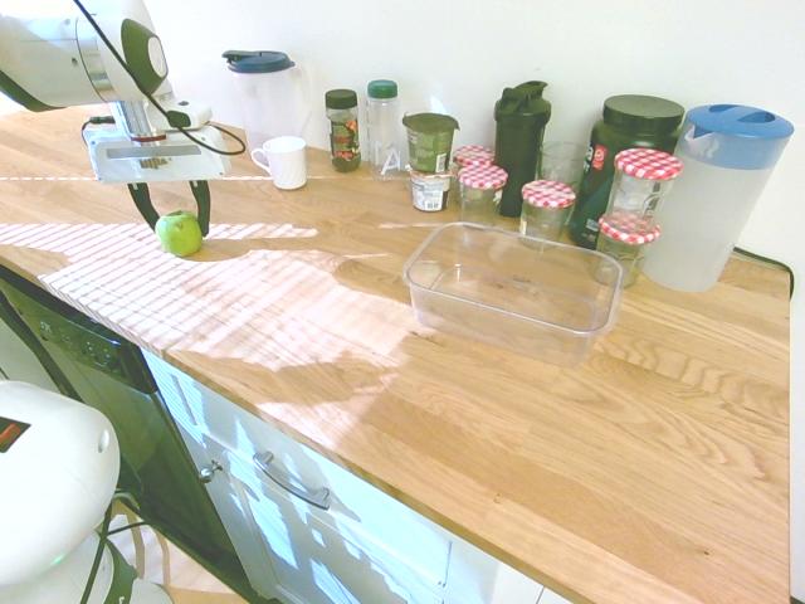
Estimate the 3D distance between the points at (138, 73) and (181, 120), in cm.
10.9
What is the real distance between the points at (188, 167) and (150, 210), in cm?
11.1
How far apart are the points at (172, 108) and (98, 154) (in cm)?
14.6
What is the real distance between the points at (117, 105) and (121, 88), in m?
0.10
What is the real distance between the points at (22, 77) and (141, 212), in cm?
26.0
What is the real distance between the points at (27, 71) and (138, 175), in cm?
21.0
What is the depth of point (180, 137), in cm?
71.0
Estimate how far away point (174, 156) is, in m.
0.73
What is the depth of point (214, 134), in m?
0.73
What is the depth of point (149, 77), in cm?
59.6
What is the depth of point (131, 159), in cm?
73.5
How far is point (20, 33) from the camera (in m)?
0.54
